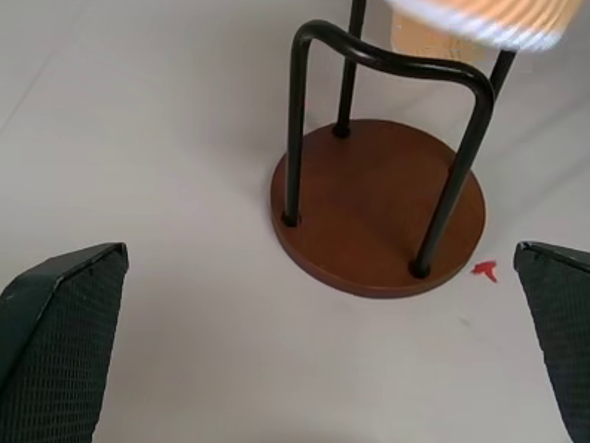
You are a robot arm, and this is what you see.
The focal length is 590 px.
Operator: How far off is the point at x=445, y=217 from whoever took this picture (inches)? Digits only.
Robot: 9.3
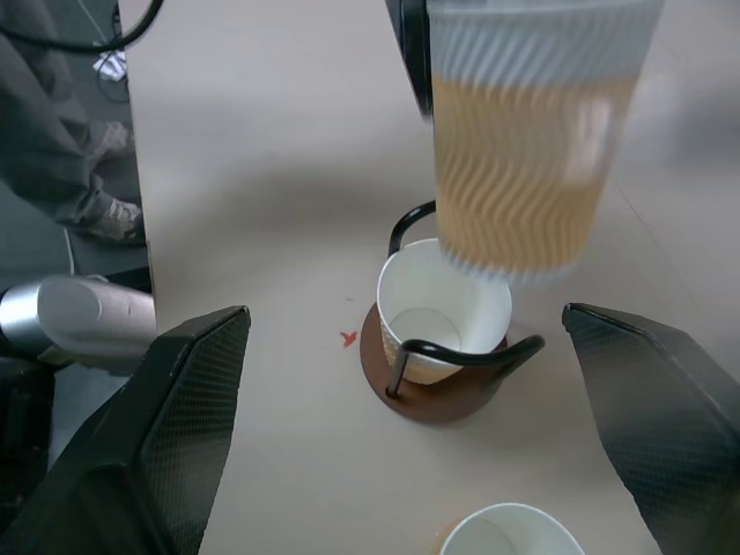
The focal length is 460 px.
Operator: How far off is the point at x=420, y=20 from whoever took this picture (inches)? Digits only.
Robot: 5.3
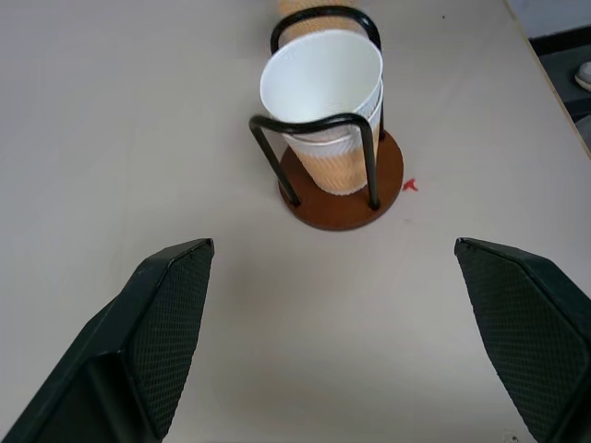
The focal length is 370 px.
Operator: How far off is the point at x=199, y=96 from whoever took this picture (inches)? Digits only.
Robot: 14.7
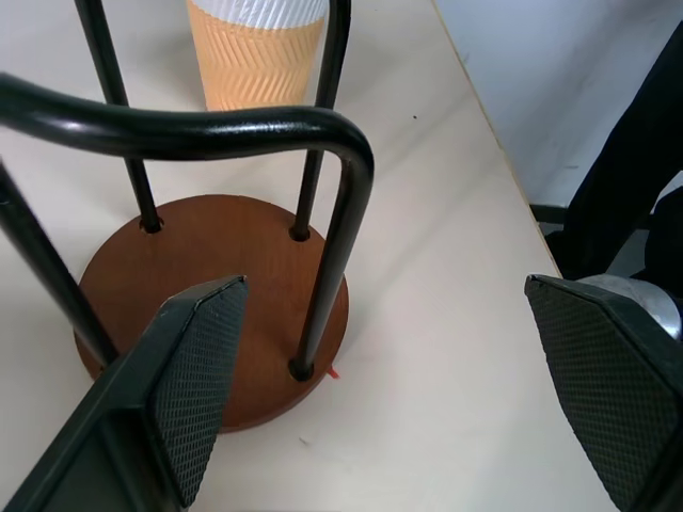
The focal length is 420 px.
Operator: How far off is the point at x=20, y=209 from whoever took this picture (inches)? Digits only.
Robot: 3.0
